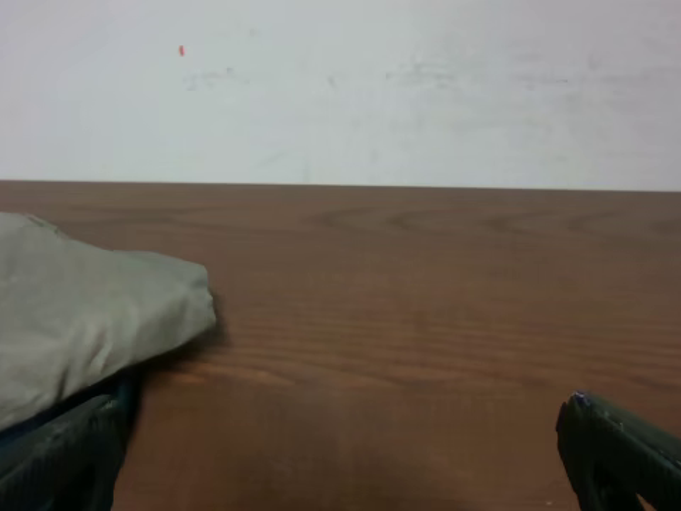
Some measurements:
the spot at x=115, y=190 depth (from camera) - 60 cm
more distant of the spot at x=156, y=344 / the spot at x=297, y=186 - the spot at x=297, y=186
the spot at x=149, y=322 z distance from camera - 27 cm
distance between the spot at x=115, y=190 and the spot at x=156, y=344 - 39 cm
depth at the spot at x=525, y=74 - 54 cm
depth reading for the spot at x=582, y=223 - 53 cm
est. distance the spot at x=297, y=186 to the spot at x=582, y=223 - 35 cm
